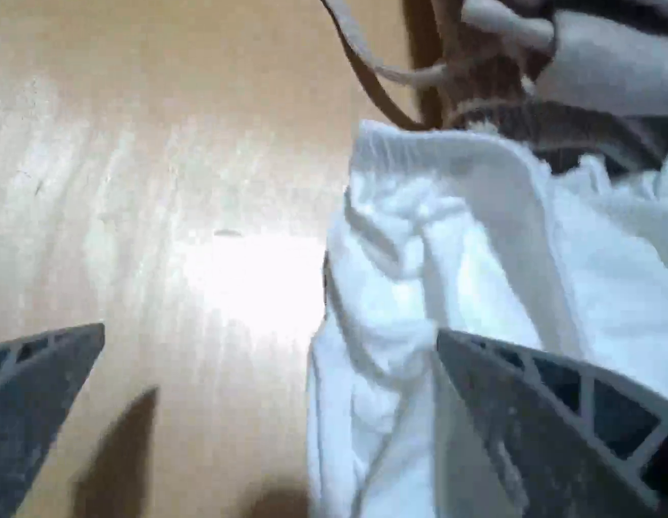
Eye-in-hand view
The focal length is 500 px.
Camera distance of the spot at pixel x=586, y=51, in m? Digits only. 0.14
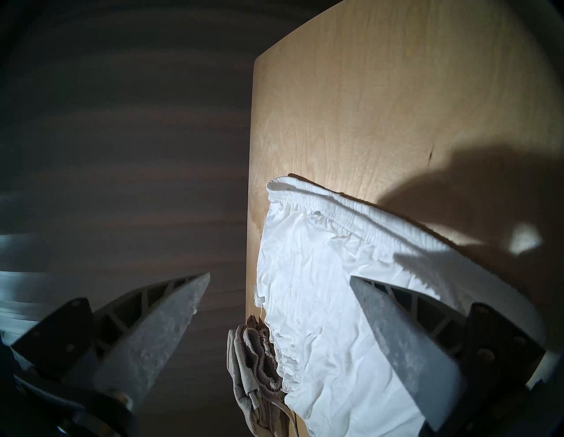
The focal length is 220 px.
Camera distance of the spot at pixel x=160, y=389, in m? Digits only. 1.56
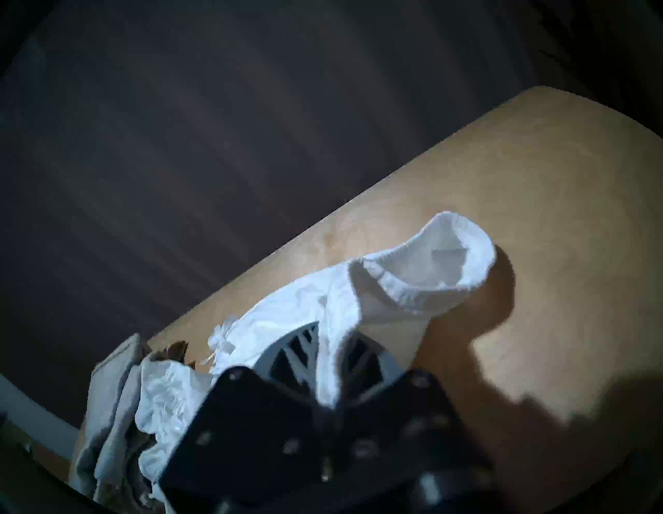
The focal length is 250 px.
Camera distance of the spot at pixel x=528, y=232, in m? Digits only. 0.15
